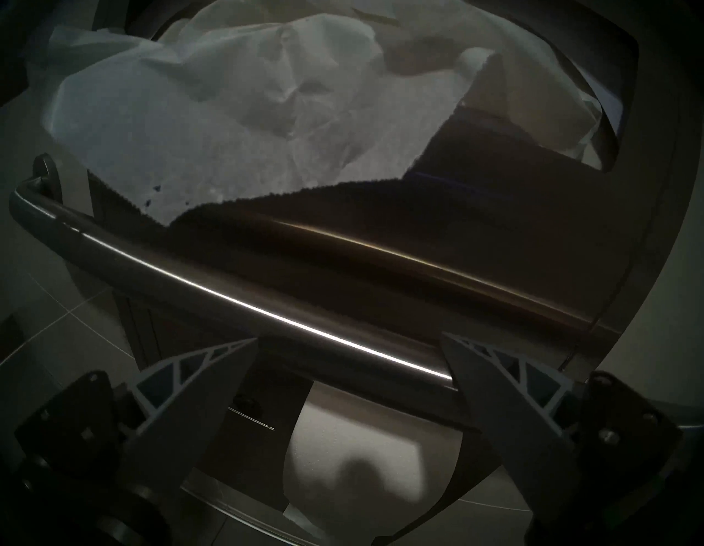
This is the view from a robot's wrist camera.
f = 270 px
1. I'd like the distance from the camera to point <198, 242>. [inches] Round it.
Looks like 8 inches.
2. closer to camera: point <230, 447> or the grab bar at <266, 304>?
The grab bar at <266, 304> is the nearer one.
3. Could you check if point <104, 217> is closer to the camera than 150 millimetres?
No
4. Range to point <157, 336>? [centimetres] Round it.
Looks like 28 centimetres.
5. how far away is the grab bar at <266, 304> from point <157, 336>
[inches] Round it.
Close to 9 inches.
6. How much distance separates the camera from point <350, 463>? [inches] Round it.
Approximately 7 inches.
